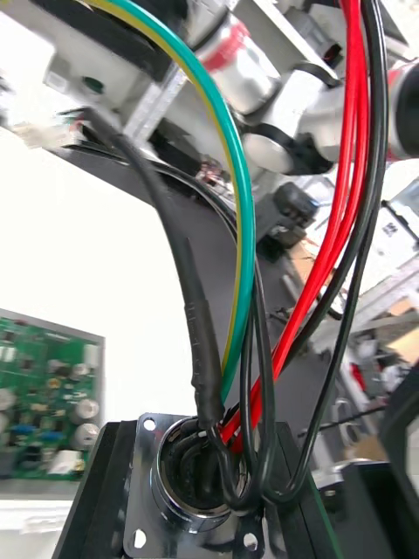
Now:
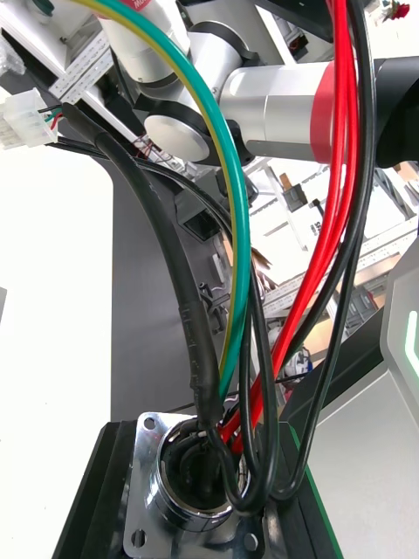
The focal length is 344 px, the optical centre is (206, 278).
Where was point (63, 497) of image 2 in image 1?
hidden
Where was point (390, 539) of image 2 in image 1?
out of view
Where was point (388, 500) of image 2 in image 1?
out of view
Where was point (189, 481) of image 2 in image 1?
on the gripper
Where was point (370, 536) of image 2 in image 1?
out of view
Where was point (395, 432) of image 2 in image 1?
out of view
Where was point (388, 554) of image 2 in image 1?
out of view
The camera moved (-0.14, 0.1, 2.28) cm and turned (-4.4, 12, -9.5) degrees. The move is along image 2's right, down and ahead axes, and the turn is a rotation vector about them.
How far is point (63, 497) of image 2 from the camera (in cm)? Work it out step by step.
In image 1: hidden, so can't triangulate
Depth ≈ 44.1 cm
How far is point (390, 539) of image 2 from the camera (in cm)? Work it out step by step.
In image 1: out of view, so can't triangulate
Depth ≈ 17.4 cm
